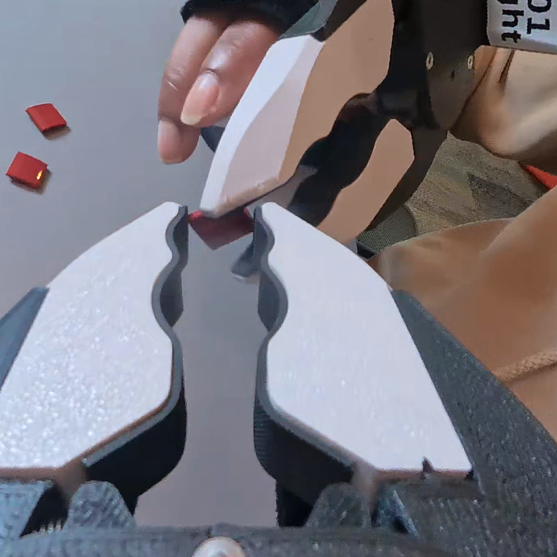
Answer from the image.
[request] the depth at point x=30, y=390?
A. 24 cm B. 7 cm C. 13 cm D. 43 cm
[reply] B
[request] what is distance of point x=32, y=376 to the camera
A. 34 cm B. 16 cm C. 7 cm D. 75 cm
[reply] C
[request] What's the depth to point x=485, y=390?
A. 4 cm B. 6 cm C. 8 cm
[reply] C
